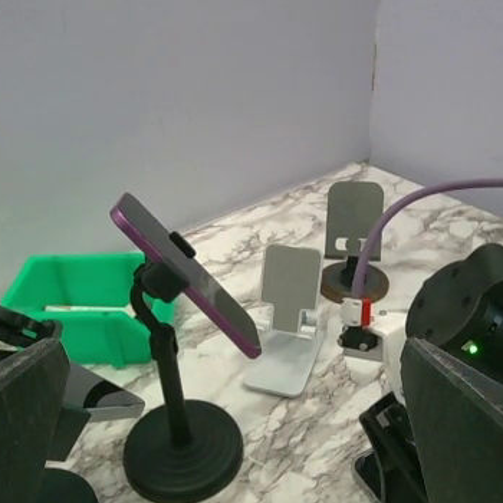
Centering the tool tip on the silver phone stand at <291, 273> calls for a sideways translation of 0.040 m right.
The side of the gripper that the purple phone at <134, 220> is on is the left.
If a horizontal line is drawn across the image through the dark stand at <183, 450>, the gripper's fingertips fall above it.
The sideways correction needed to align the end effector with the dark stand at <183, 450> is 0.063 m left.
